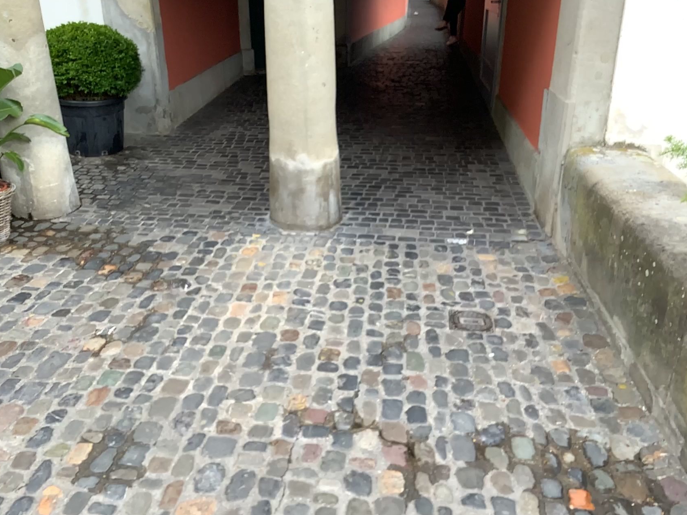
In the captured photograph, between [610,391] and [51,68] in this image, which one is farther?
[51,68]

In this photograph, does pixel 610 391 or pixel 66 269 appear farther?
pixel 66 269

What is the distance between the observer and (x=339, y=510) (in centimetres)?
198

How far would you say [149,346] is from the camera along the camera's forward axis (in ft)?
9.17

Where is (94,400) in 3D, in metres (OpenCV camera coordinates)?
(-0.94, 0.54, 2.44)

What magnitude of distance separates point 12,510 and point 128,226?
231 cm

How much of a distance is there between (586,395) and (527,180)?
217 cm

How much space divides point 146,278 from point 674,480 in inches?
99.1

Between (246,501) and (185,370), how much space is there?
30.8 inches

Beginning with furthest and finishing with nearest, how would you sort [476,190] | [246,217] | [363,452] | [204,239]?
[476,190]
[246,217]
[204,239]
[363,452]

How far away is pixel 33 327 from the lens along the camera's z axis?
2913 millimetres

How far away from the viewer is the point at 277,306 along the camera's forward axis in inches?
124

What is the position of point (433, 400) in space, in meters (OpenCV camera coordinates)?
(0.34, 0.55, 2.50)

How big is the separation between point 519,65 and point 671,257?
2.95 metres

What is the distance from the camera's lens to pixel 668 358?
223 cm

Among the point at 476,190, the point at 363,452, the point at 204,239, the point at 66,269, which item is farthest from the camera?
the point at 476,190

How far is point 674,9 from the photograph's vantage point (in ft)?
10.8

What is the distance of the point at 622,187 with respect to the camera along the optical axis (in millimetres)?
2961

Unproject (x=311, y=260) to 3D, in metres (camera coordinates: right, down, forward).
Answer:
(-0.18, 0.02, 3.61)

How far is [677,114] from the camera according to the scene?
3504 millimetres

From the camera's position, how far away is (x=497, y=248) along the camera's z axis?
3.77m

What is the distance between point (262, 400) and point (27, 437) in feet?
2.72

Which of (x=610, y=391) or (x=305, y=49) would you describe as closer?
(x=610, y=391)
